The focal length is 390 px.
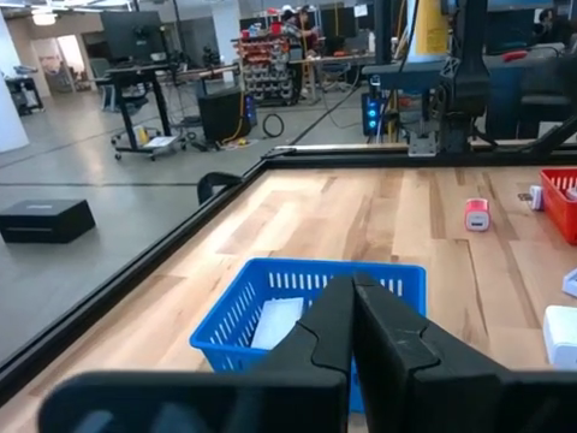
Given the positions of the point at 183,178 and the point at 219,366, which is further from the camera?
the point at 183,178

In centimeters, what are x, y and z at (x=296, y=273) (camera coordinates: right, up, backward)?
(0.7, -5.0, -34.2)

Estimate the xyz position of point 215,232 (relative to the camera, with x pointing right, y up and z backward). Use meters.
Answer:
(-0.100, -0.023, -0.551)

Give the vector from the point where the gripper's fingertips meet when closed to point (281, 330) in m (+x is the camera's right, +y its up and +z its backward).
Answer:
(-0.023, -0.066, -0.185)

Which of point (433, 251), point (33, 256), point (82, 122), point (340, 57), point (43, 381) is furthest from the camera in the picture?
point (82, 122)

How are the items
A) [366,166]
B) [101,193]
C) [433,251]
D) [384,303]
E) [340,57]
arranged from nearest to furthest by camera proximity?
1. [384,303]
2. [433,251]
3. [366,166]
4. [101,193]
5. [340,57]

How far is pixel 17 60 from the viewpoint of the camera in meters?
4.916

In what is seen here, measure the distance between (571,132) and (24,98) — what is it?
594.7cm

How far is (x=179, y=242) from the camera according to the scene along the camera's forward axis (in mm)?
526

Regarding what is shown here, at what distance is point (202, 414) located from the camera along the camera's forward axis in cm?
3.6

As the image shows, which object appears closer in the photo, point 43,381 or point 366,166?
point 43,381

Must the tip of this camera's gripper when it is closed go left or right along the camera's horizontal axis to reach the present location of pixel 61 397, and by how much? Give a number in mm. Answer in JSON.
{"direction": "left", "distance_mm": 38}

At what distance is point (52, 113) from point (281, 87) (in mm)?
3162

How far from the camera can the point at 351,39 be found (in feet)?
15.558

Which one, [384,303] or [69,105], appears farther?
[69,105]

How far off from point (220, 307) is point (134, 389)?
0.895 ft

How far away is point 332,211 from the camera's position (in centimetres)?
57.2

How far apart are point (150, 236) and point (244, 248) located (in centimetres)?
218.1

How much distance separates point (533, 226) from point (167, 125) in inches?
174.07

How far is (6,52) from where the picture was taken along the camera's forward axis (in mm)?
4827

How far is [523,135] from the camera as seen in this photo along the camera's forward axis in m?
0.905

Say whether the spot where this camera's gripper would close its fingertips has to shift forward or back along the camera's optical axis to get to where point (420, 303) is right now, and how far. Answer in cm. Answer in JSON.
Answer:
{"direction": "forward", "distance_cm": 16.6}

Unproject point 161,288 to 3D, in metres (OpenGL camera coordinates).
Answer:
(-0.139, -0.079, -0.438)

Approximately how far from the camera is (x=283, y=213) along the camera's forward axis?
58.5cm

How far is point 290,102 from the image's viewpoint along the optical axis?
198.28 inches

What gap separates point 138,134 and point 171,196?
5.230ft

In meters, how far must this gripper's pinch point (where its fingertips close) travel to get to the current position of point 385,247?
0.362
